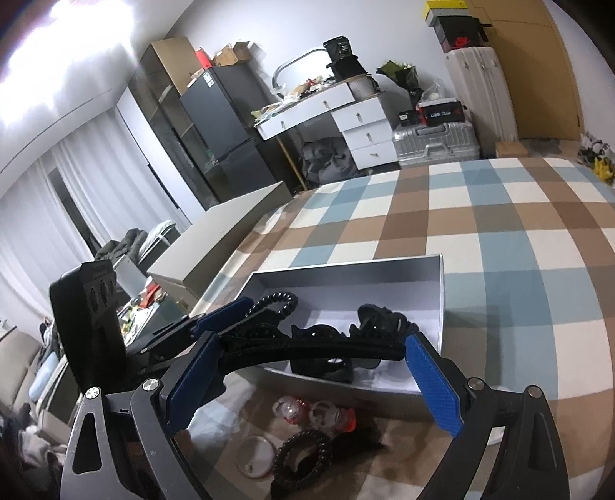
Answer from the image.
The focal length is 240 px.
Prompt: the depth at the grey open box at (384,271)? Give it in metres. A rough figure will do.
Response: 0.18 m

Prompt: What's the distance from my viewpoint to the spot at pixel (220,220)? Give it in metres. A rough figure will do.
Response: 0.59 m

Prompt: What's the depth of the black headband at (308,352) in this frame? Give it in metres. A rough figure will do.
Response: 0.11 m

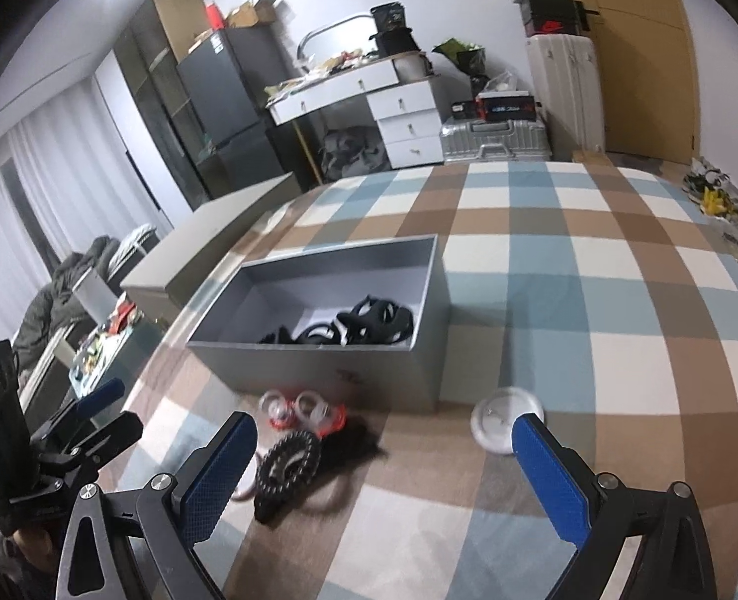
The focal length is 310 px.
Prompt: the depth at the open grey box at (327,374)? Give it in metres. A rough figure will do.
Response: 0.17 m

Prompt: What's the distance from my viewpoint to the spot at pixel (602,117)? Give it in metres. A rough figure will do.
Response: 0.91 m

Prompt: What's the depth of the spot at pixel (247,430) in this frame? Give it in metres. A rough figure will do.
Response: 0.10 m

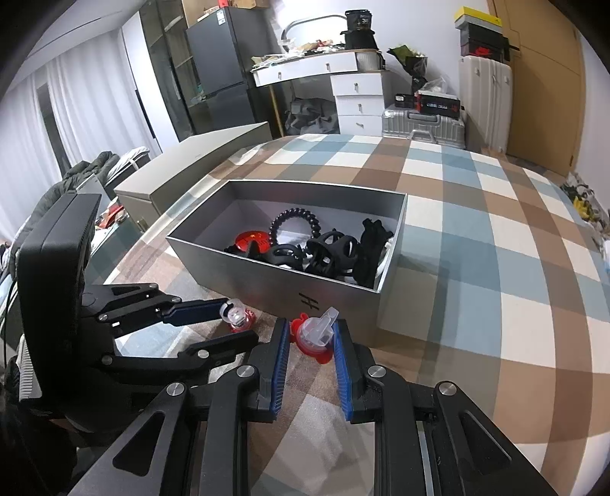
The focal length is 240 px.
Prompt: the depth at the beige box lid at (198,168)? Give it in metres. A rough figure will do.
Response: 0.41 m

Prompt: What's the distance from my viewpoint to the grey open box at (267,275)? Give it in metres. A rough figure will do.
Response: 0.14 m

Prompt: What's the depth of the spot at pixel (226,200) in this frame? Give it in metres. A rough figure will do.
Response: 0.24 m

